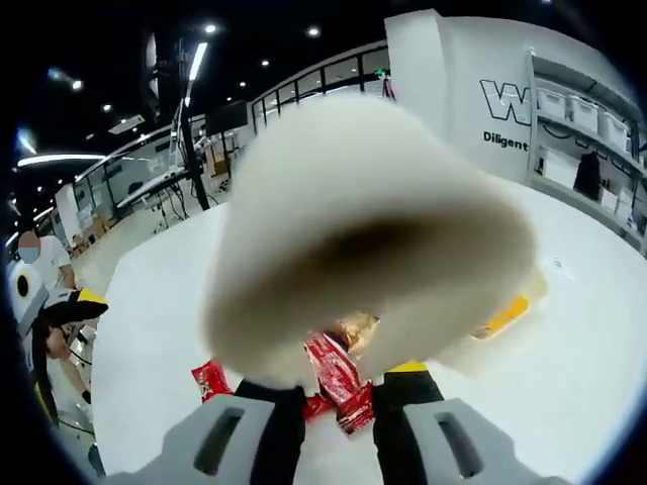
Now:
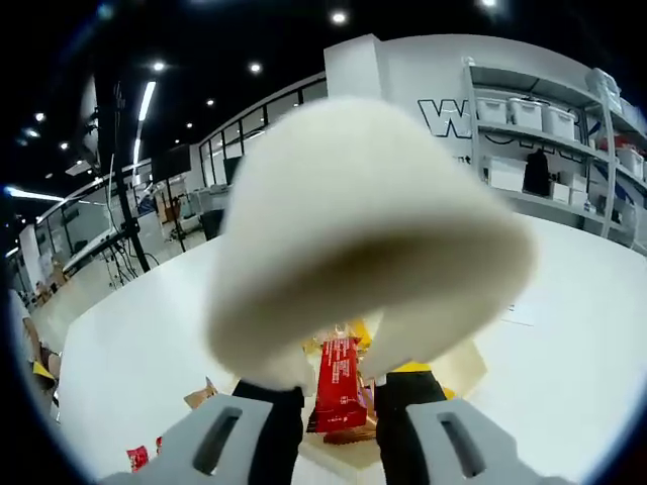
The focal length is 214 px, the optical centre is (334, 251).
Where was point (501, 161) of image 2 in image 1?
[557, 154]
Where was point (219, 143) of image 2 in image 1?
[273, 102]
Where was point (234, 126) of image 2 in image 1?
[289, 87]
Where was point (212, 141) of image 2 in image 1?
[266, 100]
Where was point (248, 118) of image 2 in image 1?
[304, 80]
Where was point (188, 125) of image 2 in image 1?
[241, 84]
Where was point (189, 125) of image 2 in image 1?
[242, 84]
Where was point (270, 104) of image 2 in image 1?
[328, 67]
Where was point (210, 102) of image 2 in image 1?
[265, 63]
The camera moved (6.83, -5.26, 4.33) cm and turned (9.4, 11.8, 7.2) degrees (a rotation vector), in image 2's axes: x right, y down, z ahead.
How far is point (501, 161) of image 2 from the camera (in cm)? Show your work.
Match in image 1: (557, 154)
Lens distortion: too large to triangulate
Depth ~ 133.1 cm
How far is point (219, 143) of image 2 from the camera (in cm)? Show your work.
Match in image 1: (273, 102)
Lens distortion: too large to triangulate
Depth ~ 445.8 cm
